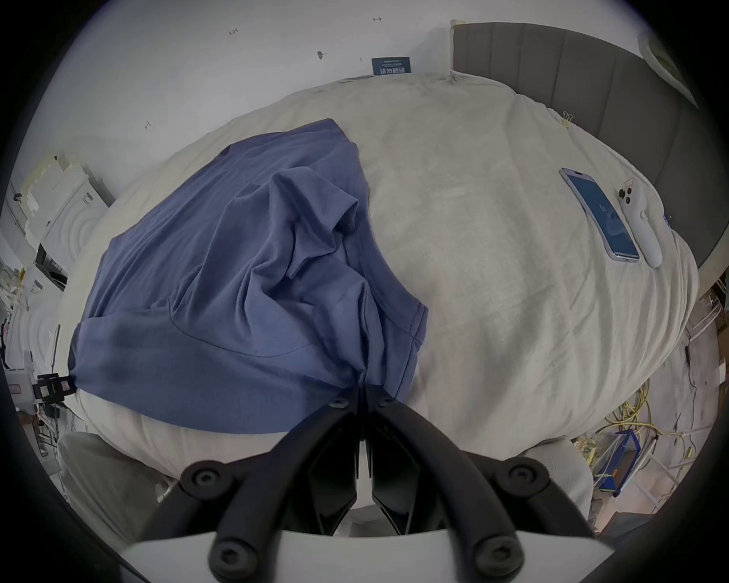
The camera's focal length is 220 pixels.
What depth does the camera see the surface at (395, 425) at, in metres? 0.069m
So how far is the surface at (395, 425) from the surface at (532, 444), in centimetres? 11.2cm
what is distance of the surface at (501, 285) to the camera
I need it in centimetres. 13.1cm
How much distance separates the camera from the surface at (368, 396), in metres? 0.093m
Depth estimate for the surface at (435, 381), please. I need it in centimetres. 11.3cm
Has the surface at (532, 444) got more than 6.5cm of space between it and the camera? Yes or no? yes
